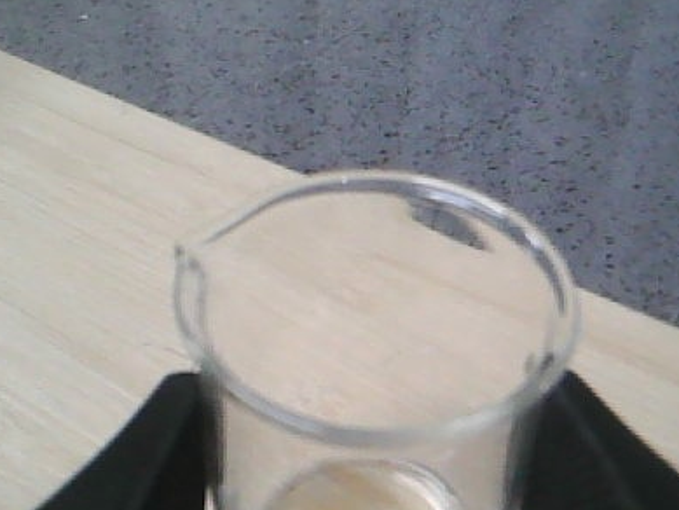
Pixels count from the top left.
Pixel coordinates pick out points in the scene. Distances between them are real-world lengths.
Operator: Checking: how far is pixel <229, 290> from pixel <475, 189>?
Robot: Best guess: 14.5 centimetres.
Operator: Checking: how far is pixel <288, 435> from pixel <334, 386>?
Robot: Best guess: 4.1 centimetres.
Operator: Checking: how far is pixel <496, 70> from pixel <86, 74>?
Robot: Best guess: 15.0 centimetres.
